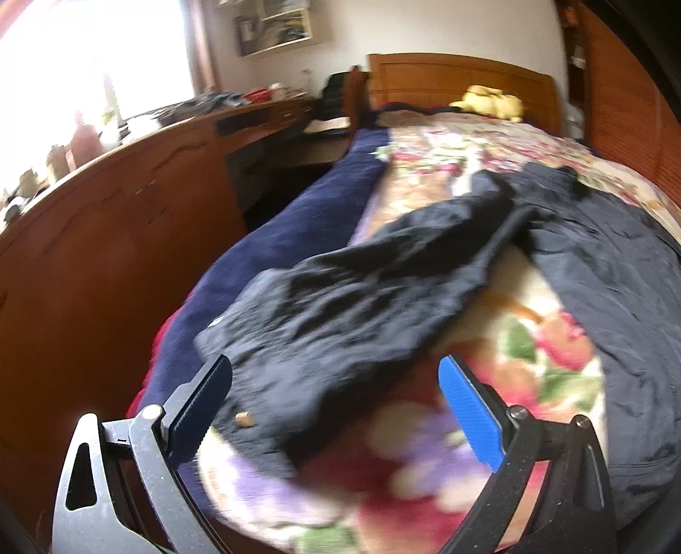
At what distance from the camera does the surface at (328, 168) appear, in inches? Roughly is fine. 39 in
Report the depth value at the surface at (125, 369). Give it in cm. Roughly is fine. 51 cm
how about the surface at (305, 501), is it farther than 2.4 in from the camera yep
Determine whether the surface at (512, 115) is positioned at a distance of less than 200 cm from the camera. yep
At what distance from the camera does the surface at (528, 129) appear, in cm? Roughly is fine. 101 cm
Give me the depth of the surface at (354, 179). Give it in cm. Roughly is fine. 48 cm
